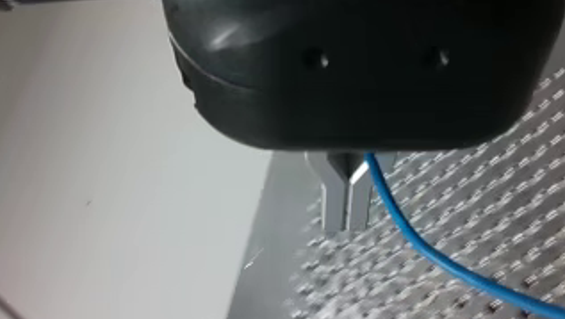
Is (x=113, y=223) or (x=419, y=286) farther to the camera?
(x=113, y=223)

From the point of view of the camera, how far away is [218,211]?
1222 mm

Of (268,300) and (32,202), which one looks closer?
(268,300)

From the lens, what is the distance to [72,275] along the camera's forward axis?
1.293m

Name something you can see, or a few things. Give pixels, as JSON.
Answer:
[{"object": "cable", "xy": [476, 277]}]

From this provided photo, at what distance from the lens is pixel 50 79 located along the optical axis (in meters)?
1.662

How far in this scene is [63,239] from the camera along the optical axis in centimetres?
135.3

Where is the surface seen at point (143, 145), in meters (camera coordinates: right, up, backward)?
(-0.353, 0.035, -1.401)

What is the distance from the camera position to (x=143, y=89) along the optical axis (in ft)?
4.917

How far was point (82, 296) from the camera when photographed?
49.38 inches

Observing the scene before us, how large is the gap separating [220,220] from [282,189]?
0.777m

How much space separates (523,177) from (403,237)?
0.095 m

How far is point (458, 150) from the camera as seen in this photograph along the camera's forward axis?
0.411 m

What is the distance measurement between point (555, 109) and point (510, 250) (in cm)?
11.6

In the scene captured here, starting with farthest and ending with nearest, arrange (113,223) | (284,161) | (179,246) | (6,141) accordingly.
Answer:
(6,141) → (113,223) → (179,246) → (284,161)

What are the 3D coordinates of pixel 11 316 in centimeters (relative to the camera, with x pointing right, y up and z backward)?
(-64.4, -37.4, -130.3)

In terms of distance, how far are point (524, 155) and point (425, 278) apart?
4.61 inches

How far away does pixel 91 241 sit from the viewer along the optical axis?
131.8 cm
